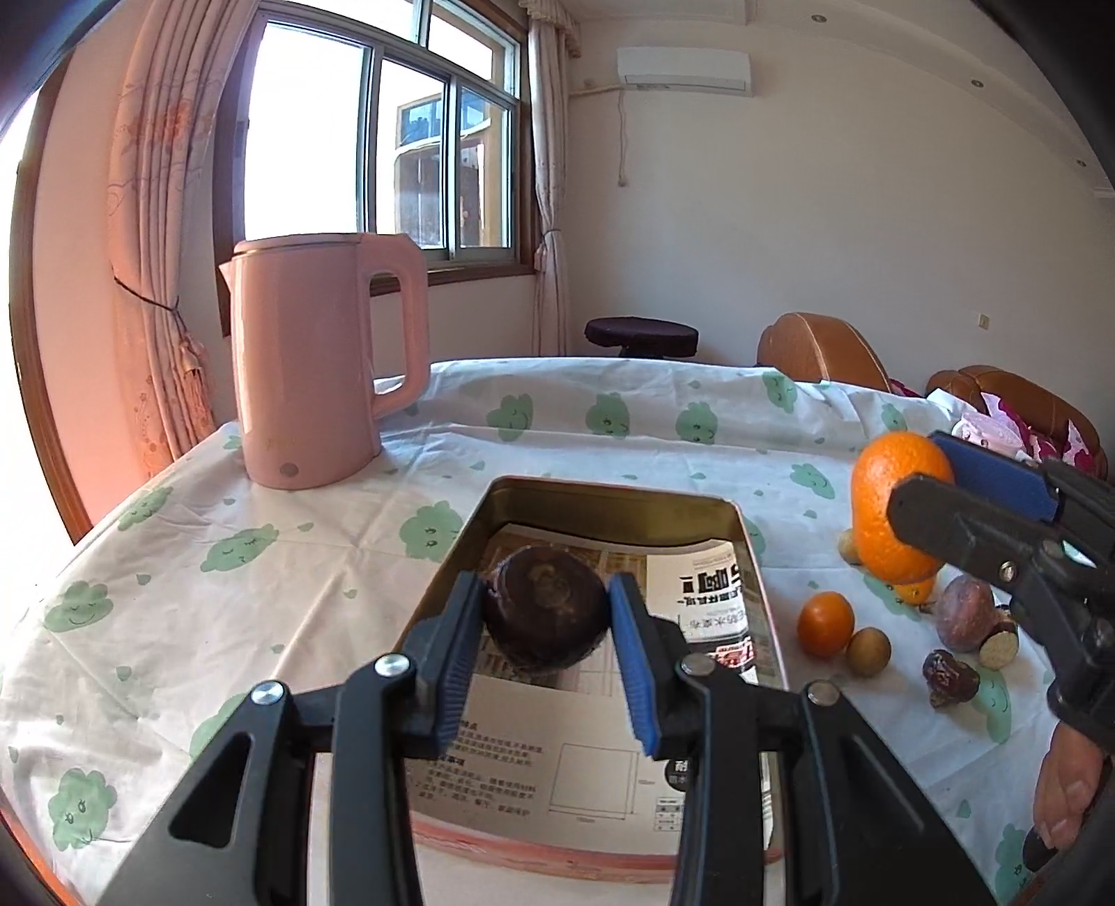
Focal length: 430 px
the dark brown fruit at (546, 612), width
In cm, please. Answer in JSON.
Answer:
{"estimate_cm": 3.4}
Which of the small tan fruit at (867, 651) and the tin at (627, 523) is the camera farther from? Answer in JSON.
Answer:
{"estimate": "tin"}
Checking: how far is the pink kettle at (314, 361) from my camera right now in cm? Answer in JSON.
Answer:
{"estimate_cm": 30.2}
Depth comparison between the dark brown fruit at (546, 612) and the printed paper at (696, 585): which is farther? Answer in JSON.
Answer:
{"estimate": "printed paper"}
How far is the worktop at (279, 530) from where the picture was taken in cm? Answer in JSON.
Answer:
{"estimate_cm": 27.4}
